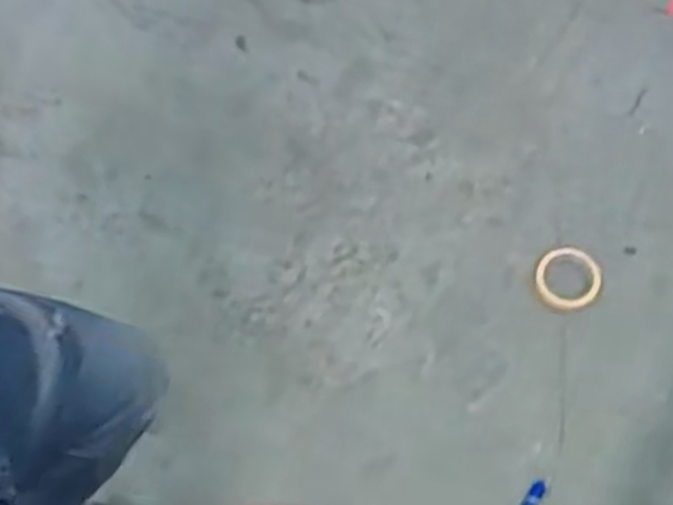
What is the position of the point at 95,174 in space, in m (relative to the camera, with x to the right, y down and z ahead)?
(-0.413, -0.134, 1.657)

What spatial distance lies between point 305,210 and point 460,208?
26.6cm

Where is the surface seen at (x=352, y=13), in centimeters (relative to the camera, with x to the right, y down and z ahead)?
(3.1, -45.8, 182.6)

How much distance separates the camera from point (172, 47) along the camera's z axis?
1781mm

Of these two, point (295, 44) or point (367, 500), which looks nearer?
point (367, 500)

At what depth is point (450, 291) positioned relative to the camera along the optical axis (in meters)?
1.542

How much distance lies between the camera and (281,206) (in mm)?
1621

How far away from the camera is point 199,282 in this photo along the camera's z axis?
1.569 m

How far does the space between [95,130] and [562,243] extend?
83.6cm

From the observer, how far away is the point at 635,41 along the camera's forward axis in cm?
174.2

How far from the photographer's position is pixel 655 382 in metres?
1.434

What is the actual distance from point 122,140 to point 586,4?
88.9cm

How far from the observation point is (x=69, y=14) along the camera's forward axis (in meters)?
1.819

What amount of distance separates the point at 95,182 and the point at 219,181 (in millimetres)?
212

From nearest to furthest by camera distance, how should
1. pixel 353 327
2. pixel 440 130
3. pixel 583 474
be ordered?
pixel 583 474, pixel 353 327, pixel 440 130

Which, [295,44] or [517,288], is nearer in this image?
[517,288]

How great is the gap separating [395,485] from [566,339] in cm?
35.9

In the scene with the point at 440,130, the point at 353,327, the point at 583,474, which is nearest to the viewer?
the point at 583,474

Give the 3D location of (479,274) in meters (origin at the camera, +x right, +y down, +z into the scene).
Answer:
(0.237, 0.037, 1.555)

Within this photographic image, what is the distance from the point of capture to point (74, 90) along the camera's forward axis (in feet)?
5.701

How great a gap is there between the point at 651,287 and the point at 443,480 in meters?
0.470

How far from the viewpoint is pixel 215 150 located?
166.9cm
